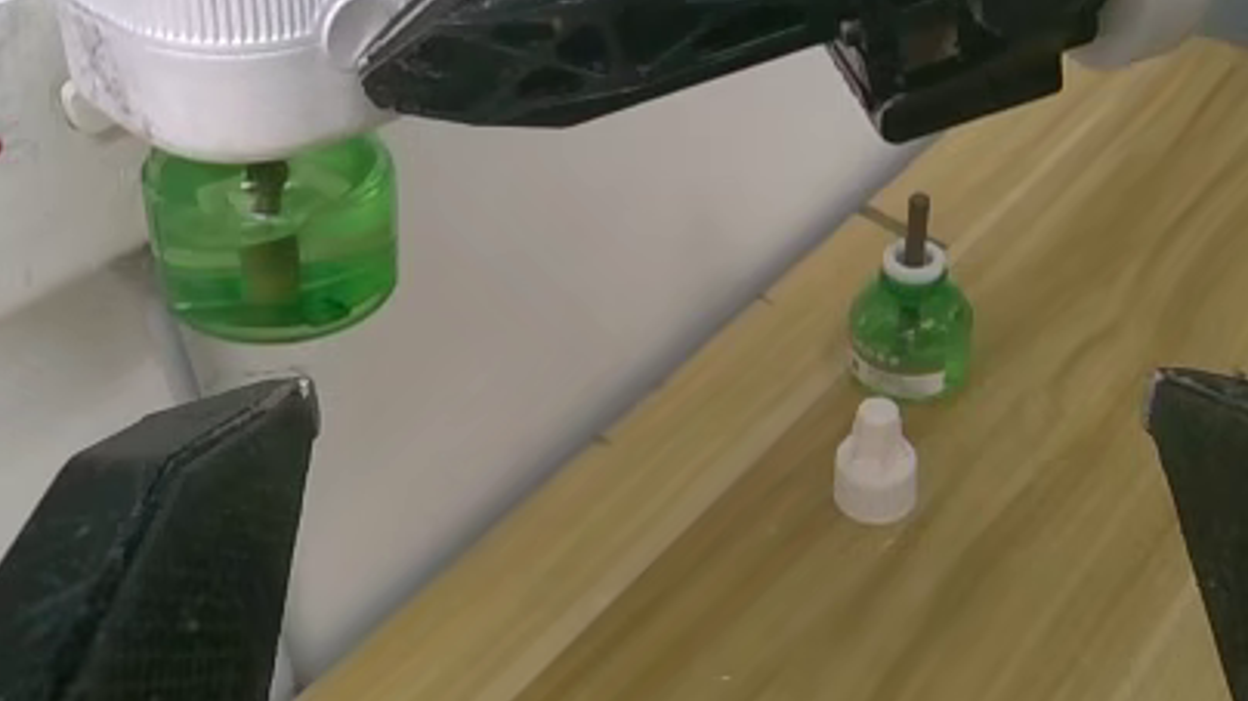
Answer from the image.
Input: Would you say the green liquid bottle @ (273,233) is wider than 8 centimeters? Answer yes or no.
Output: no
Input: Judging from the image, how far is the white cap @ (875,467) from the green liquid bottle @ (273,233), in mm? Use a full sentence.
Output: The direct distance between the white cap @ (875,467) and the green liquid bottle @ (273,233) works out to 262 millimeters.
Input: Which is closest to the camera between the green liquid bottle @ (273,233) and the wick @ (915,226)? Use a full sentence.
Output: Measured from the camera, the closer of the green liquid bottle @ (273,233) and the wick @ (915,226) is the green liquid bottle.
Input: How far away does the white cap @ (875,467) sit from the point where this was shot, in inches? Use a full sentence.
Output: Measured from the camera, the white cap @ (875,467) is 15.9 inches away.
